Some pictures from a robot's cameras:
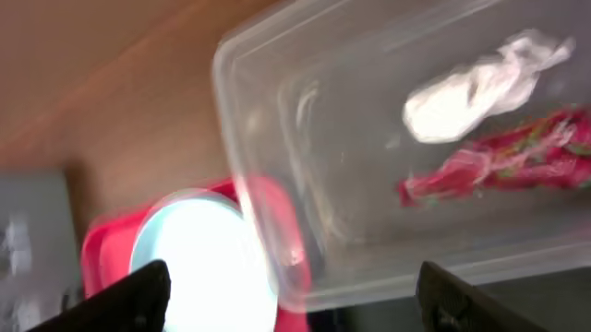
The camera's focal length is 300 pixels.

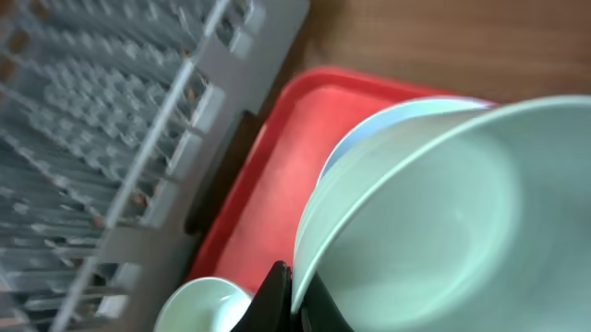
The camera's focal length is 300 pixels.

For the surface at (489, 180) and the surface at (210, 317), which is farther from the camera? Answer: surface at (210, 317)
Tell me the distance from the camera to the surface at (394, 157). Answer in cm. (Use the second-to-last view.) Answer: 25.9
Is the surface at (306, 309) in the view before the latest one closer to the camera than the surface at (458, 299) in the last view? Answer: No
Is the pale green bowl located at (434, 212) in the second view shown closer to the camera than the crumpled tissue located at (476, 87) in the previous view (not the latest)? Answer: Yes
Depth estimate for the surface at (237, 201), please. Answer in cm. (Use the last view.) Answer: 31.9
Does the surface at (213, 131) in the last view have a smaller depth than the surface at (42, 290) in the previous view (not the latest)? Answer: Yes
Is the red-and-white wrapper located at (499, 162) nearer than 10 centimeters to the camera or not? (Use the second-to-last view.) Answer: No
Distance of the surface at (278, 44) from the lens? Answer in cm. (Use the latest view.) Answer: 34.1
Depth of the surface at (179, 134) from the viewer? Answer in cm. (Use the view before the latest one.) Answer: 35.0
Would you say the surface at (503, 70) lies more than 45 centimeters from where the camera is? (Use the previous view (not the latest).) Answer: No
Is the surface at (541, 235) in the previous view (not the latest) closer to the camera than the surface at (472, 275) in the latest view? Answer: No
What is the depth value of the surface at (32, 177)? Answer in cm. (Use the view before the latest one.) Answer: 38.7
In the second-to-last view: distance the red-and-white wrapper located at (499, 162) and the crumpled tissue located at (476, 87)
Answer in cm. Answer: 6.0
